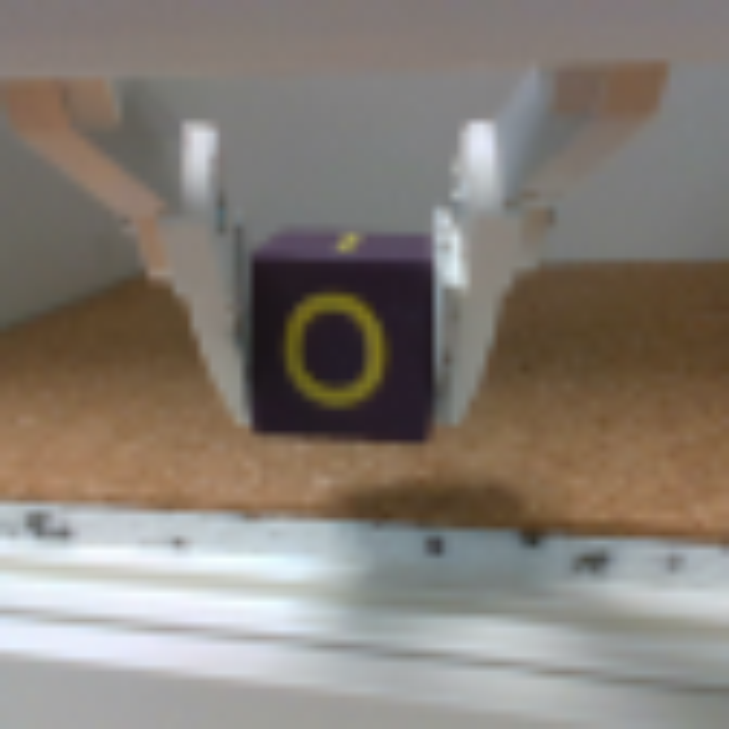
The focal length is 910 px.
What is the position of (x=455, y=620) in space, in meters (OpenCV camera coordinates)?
(0.016, 0.048, 0.173)

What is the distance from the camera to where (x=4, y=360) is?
33.7 centimetres

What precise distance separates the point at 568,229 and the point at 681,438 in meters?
0.257

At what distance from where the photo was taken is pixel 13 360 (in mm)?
336

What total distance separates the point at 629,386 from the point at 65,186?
0.281 m

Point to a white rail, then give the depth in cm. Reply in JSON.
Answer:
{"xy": [368, 585], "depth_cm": 18.7}

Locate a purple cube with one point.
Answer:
[351, 342]

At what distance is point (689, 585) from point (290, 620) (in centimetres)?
7.8

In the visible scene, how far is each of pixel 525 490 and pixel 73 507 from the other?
10.2 cm

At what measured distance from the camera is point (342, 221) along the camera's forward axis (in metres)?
0.505

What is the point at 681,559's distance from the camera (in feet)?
0.588

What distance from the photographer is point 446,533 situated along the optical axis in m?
0.190

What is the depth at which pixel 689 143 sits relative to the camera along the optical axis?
0.445m

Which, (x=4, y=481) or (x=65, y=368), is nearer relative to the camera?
(x=4, y=481)

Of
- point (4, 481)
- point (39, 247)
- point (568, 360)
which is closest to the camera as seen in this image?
point (4, 481)

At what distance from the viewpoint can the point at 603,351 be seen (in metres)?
0.300

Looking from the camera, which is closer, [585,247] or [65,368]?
[65,368]

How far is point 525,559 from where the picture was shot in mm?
187

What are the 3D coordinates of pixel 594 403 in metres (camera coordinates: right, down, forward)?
(0.061, 0.010, 0.252)
